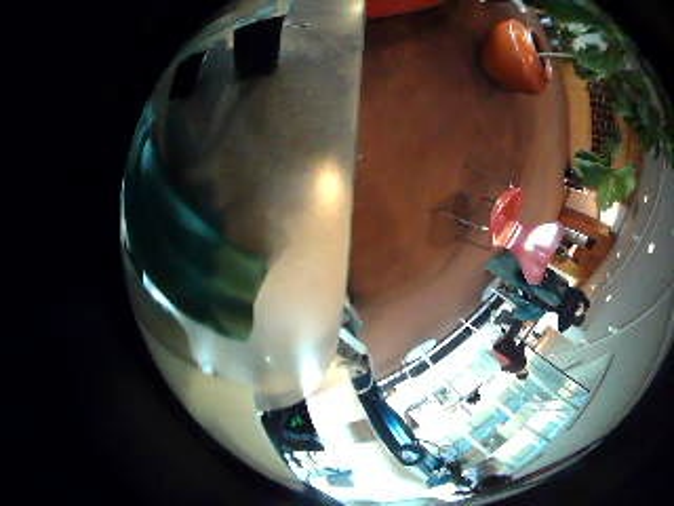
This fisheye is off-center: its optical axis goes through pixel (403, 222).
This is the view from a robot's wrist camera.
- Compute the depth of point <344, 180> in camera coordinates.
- That's 0.07 m.
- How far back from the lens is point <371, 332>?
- 1.39 m.
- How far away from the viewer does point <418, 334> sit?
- Looks like 1.90 m.
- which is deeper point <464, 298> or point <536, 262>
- point <464, 298>
